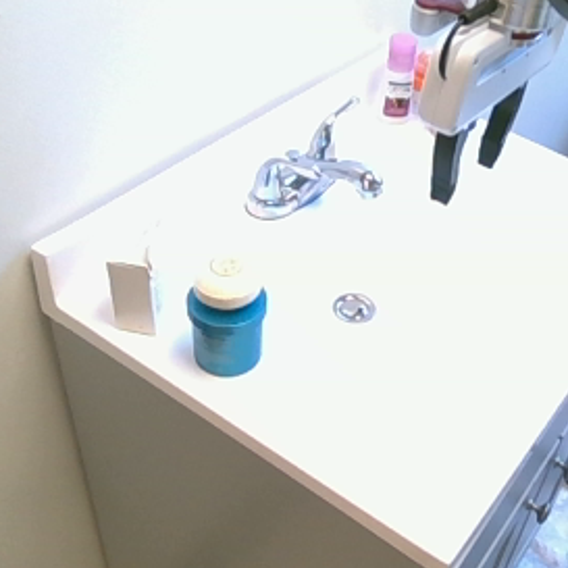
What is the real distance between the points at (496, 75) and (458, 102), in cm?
6.0
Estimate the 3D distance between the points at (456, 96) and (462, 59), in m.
0.03
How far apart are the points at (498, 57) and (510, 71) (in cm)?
3.6
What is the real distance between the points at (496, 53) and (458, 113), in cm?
5.8
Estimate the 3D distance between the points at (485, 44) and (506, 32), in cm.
3.4
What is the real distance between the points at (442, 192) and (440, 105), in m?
0.12
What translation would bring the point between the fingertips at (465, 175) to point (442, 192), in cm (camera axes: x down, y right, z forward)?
2.0, -2.4, -3.7
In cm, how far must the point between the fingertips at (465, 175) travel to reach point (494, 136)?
5.0
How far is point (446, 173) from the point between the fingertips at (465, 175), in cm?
6.0
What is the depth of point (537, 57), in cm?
74.9
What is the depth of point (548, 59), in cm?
77.6
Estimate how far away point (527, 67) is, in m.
0.74
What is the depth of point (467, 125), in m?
0.71
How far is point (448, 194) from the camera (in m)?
0.76
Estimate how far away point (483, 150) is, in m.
0.82
